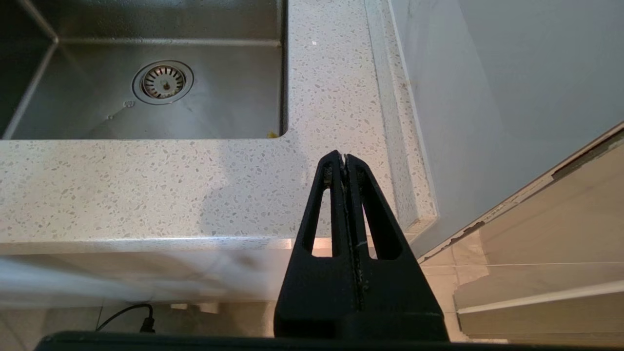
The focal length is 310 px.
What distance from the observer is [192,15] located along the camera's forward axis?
0.58 m

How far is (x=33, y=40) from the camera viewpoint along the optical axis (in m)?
0.58

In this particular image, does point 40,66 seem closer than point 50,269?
No

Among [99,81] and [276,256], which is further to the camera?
[99,81]

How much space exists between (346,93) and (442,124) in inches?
4.92

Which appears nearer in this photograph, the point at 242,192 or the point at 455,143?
the point at 455,143

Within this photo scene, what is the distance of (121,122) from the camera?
0.56 metres

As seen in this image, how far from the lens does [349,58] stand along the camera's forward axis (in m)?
0.34

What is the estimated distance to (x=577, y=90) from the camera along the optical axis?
0.12m

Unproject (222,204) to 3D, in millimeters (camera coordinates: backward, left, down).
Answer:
(-291, 85, 28)

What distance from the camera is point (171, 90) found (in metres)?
0.59

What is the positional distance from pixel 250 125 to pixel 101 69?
319 millimetres

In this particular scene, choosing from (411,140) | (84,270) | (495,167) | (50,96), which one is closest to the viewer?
(495,167)

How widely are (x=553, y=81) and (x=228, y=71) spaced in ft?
1.89

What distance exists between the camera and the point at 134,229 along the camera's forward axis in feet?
0.92

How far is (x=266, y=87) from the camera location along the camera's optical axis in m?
0.60

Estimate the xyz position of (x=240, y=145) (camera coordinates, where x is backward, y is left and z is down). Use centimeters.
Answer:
(-31.8, 7.4, -2.9)

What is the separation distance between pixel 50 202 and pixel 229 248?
17.0 cm

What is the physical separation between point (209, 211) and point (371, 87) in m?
0.20

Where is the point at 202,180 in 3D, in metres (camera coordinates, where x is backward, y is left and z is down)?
(-0.302, 0.107, 0.006)

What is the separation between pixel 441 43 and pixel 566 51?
10.5 centimetres

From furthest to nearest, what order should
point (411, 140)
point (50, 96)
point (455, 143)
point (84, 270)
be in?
point (50, 96) → point (84, 270) → point (411, 140) → point (455, 143)

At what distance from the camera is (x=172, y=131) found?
55.5 centimetres
